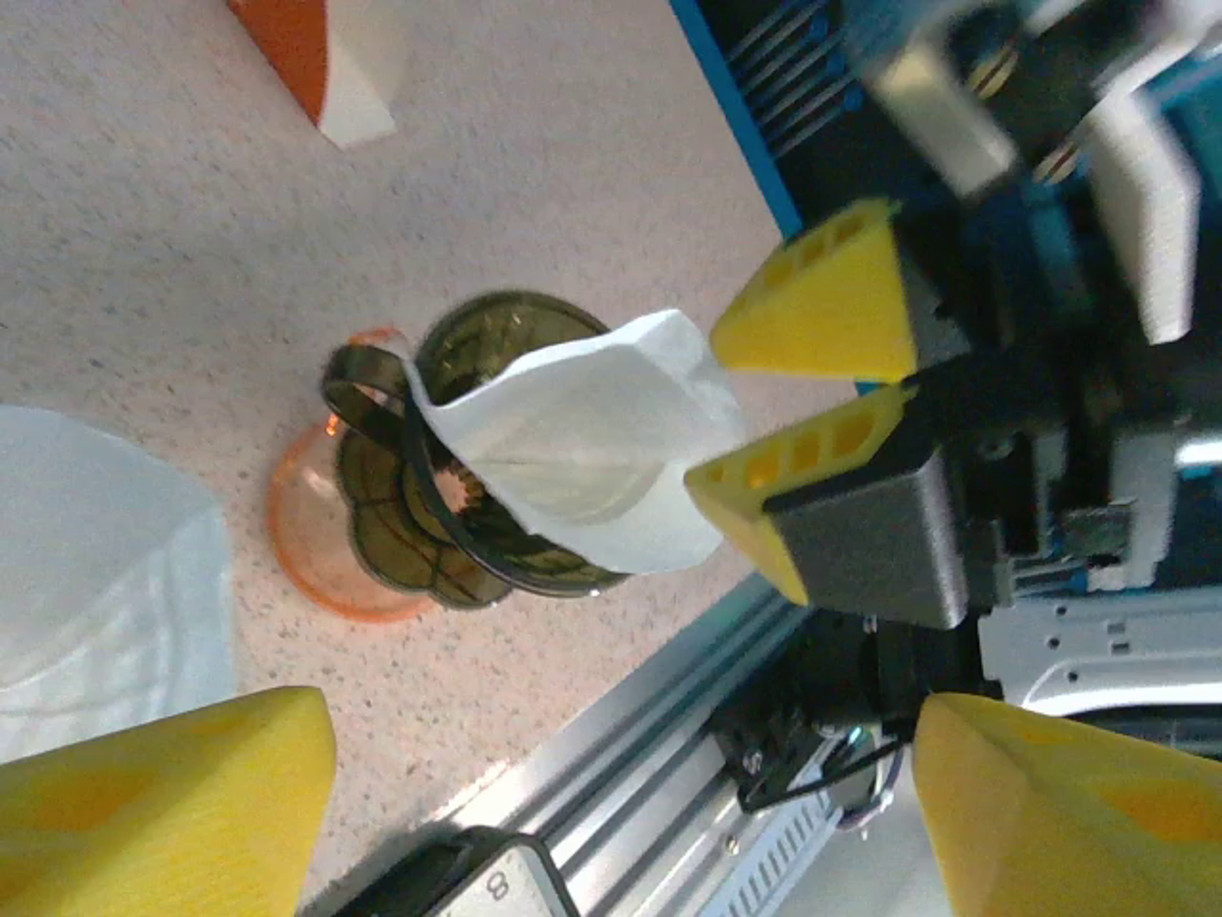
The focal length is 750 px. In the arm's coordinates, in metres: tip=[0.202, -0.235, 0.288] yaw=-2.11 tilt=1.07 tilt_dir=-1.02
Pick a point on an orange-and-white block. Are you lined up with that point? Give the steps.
Orange-and-white block: pixel (335, 65)
Spot straight below the gripper: (168, 764)
Offset right in the picture ≈ -0.008 m (as if seen from straight overhead; perspective puts the point's pixel right of the landing spot)
Offset up in the picture ≈ 0.335 m
Picture right, in the arm's axes = (cos(yaw), sin(yaw)) = (cos(-2.11), sin(-2.11)) = (-0.513, -0.858)
Picture up, in the arm's axes = (-sin(yaw), cos(yaw)) = (0.858, -0.513)
Move = offset right · picture right + offset up · picture up = -0.008 · (-0.513, -0.858) + 0.335 · (0.858, -0.513) = (0.292, -0.165) m
Target = tip + move = (0.202, -0.235) + (0.292, -0.165) = (0.494, -0.400) m
Distance to move = √(0.292² + (-0.165)²) = 0.335 m
Lined up (within 0.02 m)? 0.335 ≥ 0.02, so no
